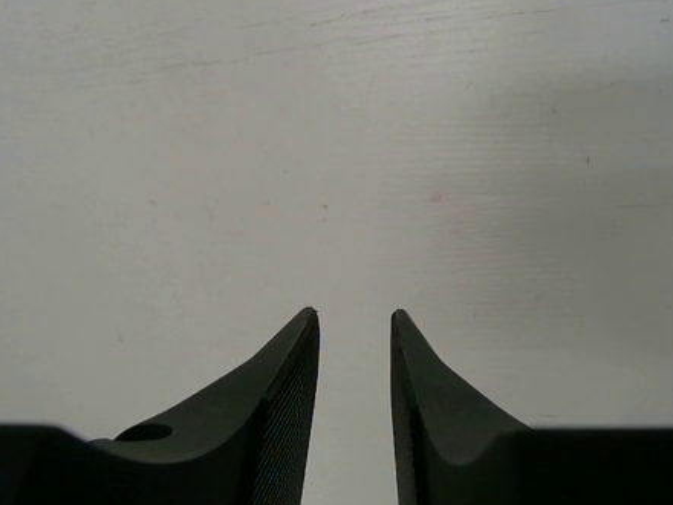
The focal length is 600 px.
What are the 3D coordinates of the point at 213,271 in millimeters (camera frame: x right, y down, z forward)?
(-79, 12, 392)

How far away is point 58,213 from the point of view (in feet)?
1.367

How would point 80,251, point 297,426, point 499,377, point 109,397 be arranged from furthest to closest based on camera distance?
point 109,397, point 80,251, point 499,377, point 297,426

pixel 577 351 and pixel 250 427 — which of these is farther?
pixel 577 351

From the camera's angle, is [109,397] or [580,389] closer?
[580,389]

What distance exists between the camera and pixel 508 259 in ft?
1.040

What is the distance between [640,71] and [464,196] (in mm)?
101

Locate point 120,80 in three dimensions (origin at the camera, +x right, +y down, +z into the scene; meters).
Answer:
(-0.124, -0.099, 0.353)

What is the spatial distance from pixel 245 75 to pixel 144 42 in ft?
0.205

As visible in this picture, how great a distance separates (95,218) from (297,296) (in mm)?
147

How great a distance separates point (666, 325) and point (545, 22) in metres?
0.167

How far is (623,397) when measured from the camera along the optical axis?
328mm

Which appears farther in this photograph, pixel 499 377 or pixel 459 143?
pixel 499 377

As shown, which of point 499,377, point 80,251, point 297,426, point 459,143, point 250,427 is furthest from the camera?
point 80,251

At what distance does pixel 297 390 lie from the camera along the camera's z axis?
0.397 feet

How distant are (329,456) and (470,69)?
0.938 ft

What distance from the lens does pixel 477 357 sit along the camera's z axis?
13.82 inches

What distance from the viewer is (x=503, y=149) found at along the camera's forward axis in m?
0.292

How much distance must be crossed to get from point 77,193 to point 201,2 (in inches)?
6.35

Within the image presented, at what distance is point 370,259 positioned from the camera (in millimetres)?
347

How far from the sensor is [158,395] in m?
0.466

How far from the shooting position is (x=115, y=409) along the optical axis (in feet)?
1.613

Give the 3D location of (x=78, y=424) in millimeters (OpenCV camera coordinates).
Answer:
(-216, 145, 517)
